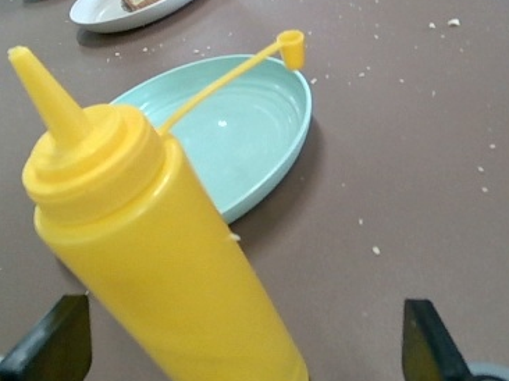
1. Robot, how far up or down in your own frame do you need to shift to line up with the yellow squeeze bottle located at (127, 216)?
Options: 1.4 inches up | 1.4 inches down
1.4 inches up
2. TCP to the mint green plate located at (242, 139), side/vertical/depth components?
0.7 inches left; 0.7 inches up; 8.7 inches forward
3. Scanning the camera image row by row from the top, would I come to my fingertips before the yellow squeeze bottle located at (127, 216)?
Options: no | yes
no
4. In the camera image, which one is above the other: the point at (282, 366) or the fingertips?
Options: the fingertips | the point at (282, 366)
the fingertips
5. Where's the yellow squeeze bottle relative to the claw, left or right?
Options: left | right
left
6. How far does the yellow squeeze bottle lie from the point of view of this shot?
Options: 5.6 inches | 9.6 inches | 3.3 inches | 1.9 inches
5.6 inches
